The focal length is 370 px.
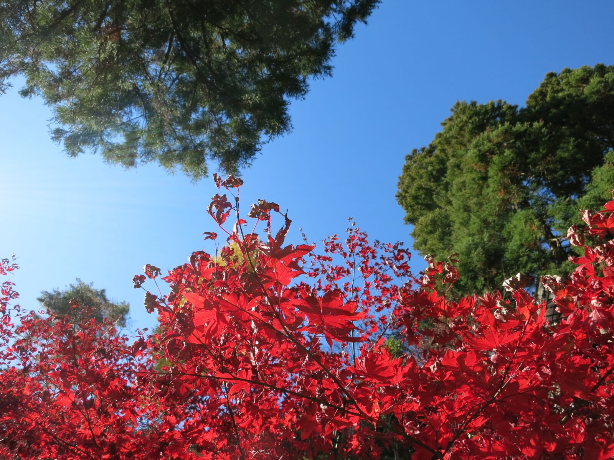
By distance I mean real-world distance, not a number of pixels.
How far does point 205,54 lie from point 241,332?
4.71 metres

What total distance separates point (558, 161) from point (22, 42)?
10.8 meters

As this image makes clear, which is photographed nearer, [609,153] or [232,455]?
[232,455]

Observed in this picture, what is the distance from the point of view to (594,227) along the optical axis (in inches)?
65.7

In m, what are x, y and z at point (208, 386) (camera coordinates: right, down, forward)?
(-0.57, 0.90, 2.11)

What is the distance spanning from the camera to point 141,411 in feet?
12.3

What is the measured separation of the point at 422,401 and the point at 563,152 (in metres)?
10.1

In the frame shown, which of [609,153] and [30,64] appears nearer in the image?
[30,64]

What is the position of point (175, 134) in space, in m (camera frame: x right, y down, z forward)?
(-2.05, -1.49, 5.73)

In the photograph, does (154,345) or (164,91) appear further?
(164,91)

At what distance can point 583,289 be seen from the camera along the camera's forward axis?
1550mm

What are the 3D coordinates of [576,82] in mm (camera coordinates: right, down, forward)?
(8064, -4420, 11000)

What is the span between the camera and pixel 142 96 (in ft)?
17.6

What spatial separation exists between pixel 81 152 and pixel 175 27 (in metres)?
2.24

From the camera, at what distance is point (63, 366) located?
2906 millimetres

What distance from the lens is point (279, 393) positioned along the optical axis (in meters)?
2.95

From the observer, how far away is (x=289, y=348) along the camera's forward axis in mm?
2201

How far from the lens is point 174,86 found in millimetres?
5395

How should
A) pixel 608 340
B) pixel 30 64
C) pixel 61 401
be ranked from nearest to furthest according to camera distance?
pixel 608 340 → pixel 61 401 → pixel 30 64

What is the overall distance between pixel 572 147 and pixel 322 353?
9.34m

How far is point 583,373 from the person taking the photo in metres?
1.30

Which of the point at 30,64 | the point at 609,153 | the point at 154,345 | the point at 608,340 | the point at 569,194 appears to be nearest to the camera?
the point at 608,340

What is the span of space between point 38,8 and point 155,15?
51.1 inches
